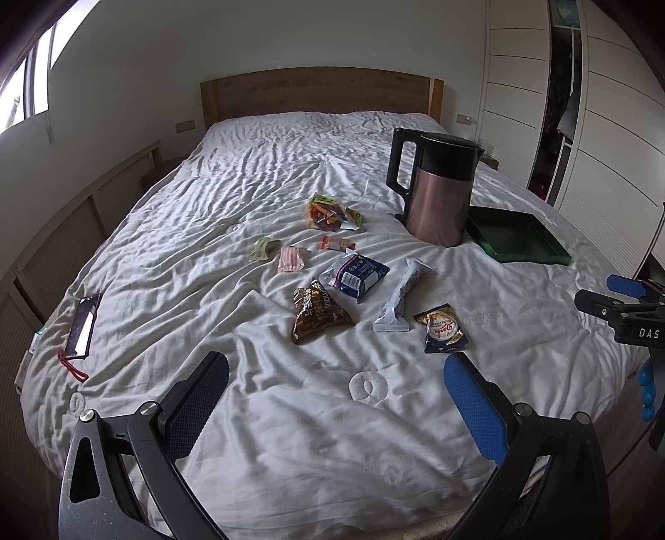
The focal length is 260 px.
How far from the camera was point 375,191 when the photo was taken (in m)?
0.677

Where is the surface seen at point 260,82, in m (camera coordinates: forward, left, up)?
(1.356, 0.517, 1.412)

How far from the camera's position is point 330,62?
1.353 metres

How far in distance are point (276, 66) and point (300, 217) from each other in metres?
1.623

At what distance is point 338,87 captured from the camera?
57.44 inches

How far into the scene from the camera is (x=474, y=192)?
747mm

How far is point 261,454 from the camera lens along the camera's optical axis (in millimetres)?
209

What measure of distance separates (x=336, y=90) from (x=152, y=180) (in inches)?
57.96

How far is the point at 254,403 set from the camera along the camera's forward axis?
263 mm

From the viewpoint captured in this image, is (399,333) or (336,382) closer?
(336,382)

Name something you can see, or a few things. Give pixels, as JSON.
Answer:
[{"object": "window", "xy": [25, 91]}, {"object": "plain white wall", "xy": [290, 38]}]

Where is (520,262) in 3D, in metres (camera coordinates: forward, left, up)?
(0.465, -0.423, 0.041)

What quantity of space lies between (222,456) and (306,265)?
1.076 feet

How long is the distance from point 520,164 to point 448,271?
6.054ft

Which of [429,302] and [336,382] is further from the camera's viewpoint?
[429,302]

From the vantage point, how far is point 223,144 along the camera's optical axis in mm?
1144

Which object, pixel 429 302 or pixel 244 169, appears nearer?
pixel 429 302

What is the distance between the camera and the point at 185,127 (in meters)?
1.499
